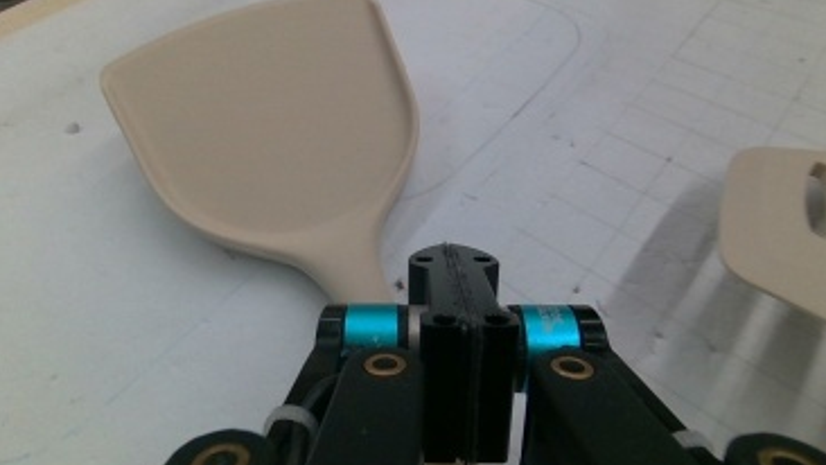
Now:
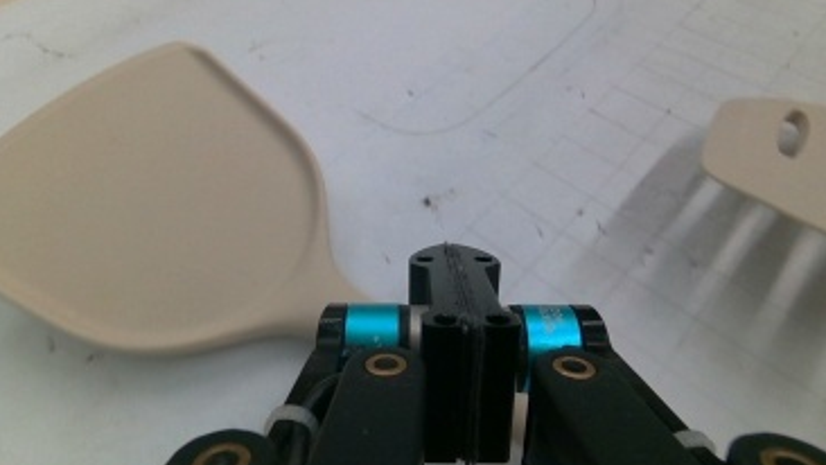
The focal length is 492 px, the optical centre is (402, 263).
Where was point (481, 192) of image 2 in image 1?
hidden
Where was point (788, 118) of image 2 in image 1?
[811, 172]
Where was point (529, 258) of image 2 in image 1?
hidden
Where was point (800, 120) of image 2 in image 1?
[823, 174]
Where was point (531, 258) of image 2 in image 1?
hidden
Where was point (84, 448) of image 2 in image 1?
out of view
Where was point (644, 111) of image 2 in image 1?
[641, 161]
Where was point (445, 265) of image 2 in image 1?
on the gripper
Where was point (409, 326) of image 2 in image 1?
on the gripper
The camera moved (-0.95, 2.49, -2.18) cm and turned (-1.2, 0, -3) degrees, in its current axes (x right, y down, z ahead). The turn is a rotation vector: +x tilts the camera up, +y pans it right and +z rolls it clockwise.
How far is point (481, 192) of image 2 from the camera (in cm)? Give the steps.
Same point in image 1: hidden, so can't triangulate
Depth ~ 17.4 cm
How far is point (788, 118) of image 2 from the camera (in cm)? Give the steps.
Same point in image 1: (811, 172)
Lens distortion: small
Corrected for the turn = (811, 172) rotated by (1.2, 0, 3) degrees = (817, 183)
Shift in y = 183 - 118 = 65 px
Pixels from centre = 183 - 263 = -80 px
Depth = (focal length * move down - pixels from centre * move ahead) / shift = (492 * 2.49 - (-80) * (-2.18)) / 65 = (1225.08 - 174.4) / 65 = 1050.68 / 65 = 16.2 cm
